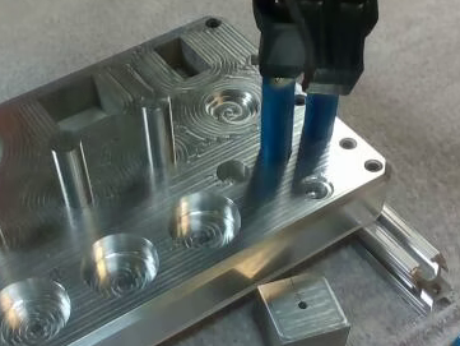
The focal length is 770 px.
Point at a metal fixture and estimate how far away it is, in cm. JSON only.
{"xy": [302, 323], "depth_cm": 41.2}
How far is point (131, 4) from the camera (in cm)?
64.0
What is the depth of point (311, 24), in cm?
32.2
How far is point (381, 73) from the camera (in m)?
0.58
